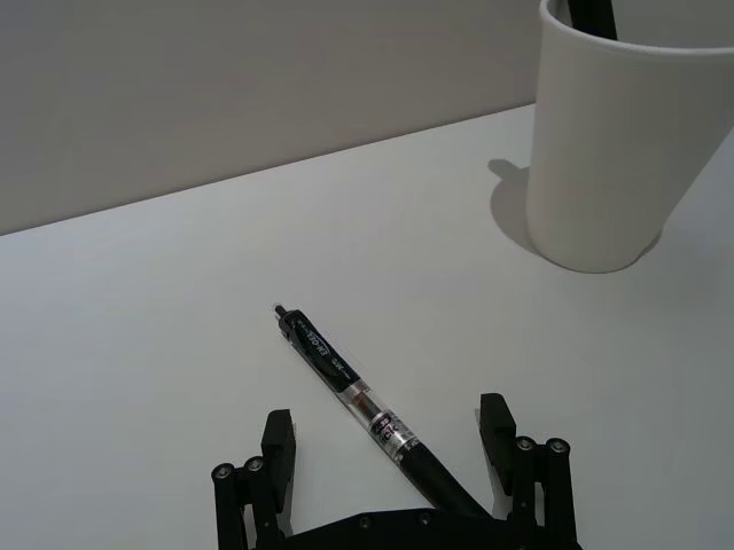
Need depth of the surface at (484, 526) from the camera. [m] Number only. 0.119
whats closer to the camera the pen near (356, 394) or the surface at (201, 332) pen near (356, 394)
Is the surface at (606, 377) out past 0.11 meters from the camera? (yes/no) Yes.
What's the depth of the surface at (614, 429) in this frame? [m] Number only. 0.174
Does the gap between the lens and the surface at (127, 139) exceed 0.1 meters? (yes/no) Yes.
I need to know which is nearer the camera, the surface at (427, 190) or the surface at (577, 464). surface at (577, 464)
